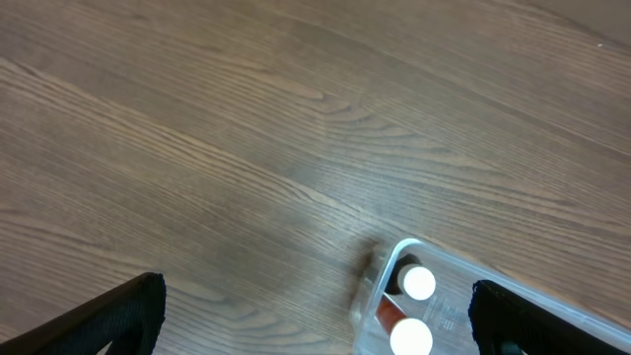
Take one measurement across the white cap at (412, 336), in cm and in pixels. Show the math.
Real span ≈ 3.3 cm
Edge pixels: (390, 336), (431, 336)
Span in the image = 431 − 390 = 41 px
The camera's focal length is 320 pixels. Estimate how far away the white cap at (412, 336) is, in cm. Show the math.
Distance = focal length × real span / span in the image = 320 × 3.3 / 41 = 25.8 cm
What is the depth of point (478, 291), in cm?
9.3
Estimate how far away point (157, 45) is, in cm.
41.1
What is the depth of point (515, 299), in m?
0.08
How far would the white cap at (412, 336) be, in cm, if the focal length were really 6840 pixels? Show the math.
Distance = focal length × real span / span in the image = 6840 × 3.3 / 41 = 550.5 cm
